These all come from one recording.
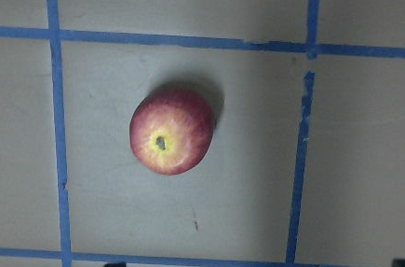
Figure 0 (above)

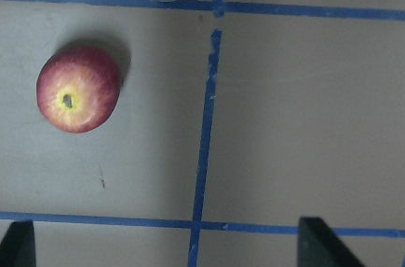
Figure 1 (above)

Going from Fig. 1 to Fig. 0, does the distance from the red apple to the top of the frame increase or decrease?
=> increase
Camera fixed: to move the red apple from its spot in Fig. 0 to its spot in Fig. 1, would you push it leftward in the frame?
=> yes
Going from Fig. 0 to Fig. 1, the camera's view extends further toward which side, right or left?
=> right
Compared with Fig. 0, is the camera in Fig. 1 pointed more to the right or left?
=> right
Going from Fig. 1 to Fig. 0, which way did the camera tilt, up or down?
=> up
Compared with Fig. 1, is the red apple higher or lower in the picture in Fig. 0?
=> lower
